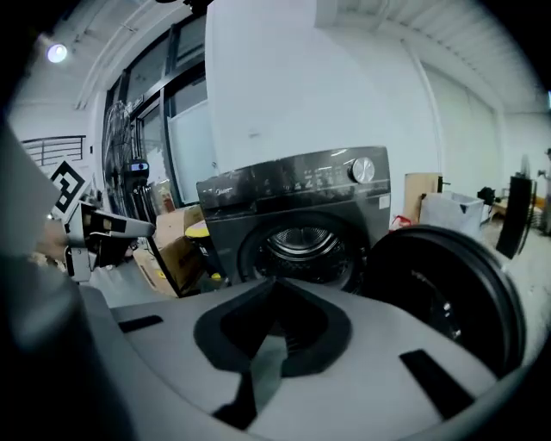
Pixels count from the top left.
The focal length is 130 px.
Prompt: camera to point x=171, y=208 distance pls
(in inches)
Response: Approximately 51.5 inches.

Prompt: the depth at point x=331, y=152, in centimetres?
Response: Roughly 30.0 centimetres from the viewpoint.

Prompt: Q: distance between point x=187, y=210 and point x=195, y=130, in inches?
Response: It comes to 40.4 inches.

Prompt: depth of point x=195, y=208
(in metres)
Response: About 1.288 metres from the camera.

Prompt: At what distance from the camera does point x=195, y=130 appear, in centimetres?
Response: Its depth is about 129.1 centimetres.

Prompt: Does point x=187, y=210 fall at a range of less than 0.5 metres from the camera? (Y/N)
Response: N

